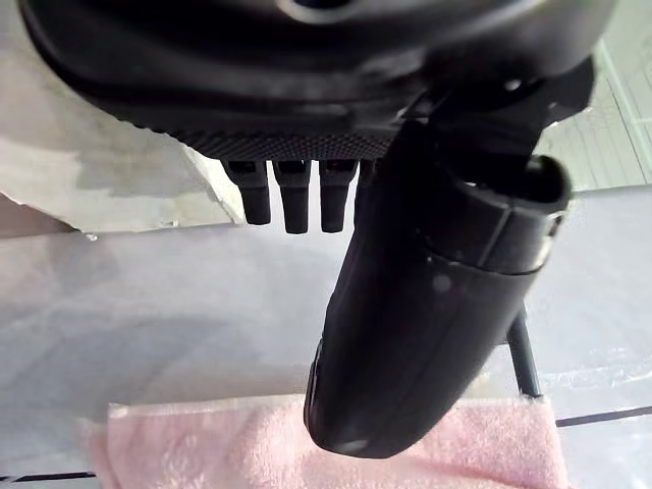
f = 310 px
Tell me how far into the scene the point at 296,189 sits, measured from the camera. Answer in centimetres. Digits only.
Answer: 15.4
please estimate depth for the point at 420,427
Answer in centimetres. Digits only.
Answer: 7.0
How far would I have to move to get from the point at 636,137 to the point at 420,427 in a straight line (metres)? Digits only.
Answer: 0.435
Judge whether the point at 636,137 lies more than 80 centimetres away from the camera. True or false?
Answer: False.
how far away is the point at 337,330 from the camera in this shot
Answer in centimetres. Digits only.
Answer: 6.7
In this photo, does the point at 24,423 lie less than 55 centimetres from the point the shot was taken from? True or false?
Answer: True.
